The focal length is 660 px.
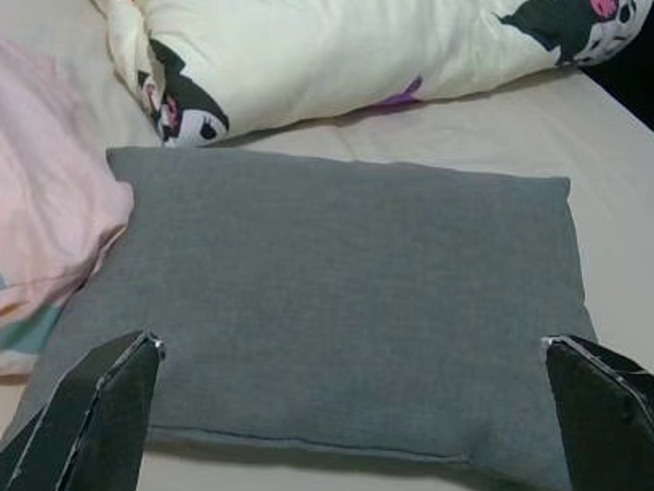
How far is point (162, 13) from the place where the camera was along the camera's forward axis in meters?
0.65

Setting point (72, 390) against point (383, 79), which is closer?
point (72, 390)

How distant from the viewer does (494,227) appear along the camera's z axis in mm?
485

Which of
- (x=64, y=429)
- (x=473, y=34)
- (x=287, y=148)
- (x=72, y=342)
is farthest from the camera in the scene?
(x=473, y=34)

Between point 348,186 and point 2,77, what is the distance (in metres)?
0.29

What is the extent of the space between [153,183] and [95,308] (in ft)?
0.38

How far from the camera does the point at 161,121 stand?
2.132 feet

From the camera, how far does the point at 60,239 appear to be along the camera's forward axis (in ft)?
1.41

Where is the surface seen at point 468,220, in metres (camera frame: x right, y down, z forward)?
(0.103, -0.018, 0.483)

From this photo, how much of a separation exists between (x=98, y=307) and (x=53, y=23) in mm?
508

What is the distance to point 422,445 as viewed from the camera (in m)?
0.41

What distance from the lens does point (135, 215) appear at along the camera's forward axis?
46.6 cm

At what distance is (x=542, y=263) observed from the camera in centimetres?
48.1

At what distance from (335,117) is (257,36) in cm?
14.3

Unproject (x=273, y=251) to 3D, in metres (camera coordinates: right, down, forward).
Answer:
(-0.037, 0.004, 0.441)

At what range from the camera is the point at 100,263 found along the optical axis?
0.45m

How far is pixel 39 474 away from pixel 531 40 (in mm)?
830

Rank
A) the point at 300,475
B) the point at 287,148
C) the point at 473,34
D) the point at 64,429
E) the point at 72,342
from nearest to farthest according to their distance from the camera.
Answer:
the point at 64,429 < the point at 72,342 < the point at 300,475 < the point at 287,148 < the point at 473,34

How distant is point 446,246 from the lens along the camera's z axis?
1.521 ft

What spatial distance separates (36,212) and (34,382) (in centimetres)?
11.2

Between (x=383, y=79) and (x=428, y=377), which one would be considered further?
(x=383, y=79)

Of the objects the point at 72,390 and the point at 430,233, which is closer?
the point at 72,390

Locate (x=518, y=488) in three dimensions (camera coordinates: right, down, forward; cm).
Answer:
(13.8, 17.7, 47.1)
